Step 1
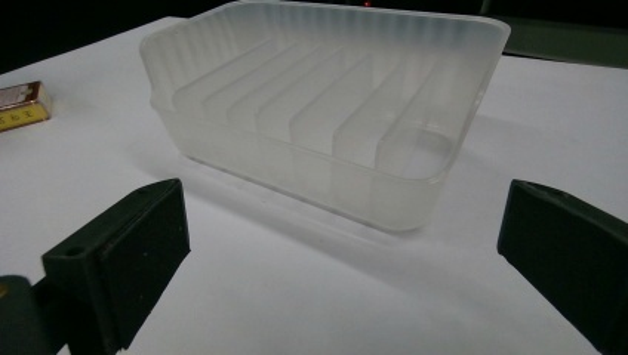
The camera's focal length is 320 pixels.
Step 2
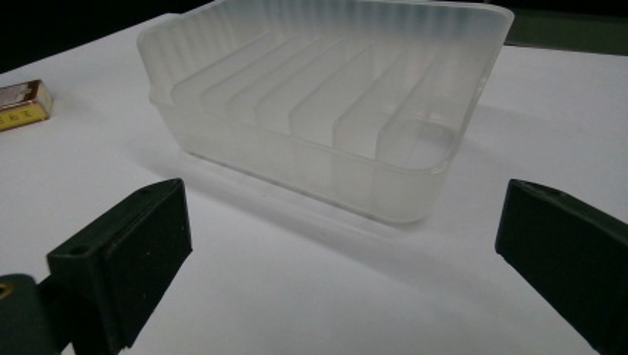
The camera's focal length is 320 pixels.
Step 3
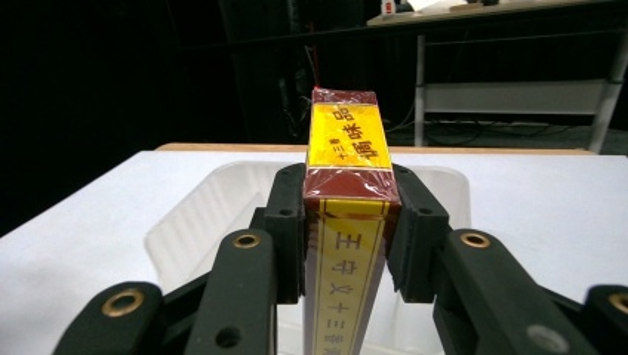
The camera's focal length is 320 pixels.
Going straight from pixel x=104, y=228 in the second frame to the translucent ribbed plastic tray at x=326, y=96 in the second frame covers 0.17 metres.
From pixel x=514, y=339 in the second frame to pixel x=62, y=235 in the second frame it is 0.27 metres.
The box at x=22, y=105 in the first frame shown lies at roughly 0.32 metres from the camera.
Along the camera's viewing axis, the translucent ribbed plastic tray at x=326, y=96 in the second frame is 0.22 metres out.
